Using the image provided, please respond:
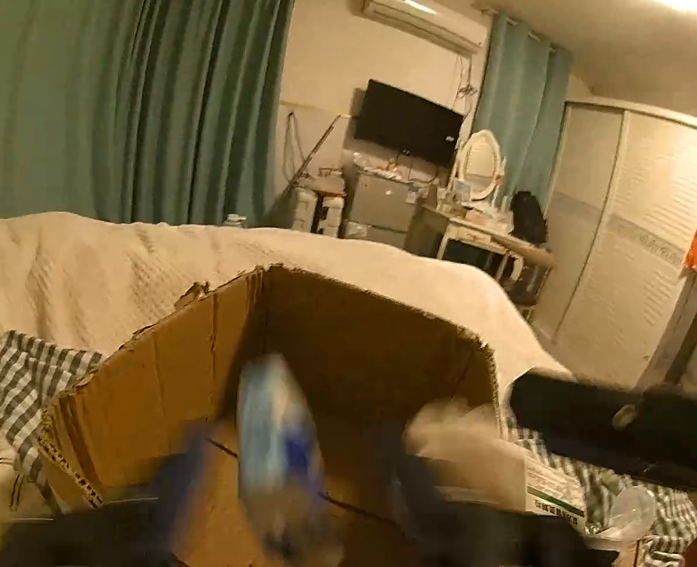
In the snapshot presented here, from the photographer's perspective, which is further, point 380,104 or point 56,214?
point 380,104

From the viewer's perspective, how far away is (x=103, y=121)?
147.6 centimetres

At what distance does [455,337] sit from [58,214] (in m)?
0.785

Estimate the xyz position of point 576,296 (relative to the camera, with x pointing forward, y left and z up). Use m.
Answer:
(2.333, -1.741, -0.030)

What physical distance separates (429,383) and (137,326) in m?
0.344

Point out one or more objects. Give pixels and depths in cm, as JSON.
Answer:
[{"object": "open cardboard box", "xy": [366, 342], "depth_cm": 33.0}, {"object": "bed", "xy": [121, 279], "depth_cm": 43.8}]

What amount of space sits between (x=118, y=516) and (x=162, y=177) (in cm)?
247.6

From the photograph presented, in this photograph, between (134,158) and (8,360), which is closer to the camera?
(8,360)

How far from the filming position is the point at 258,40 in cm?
191.0

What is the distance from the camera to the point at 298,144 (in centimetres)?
224.7

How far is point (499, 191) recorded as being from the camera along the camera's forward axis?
2622 millimetres

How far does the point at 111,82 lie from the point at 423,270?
1899 mm

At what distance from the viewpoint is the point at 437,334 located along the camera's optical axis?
0.309m

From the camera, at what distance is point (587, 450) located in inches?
3.25

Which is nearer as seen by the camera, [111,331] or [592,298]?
[111,331]

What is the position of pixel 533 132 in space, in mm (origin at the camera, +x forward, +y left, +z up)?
(2516, -1564, 1275)

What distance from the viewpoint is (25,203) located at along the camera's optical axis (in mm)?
910

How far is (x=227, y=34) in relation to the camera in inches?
72.60
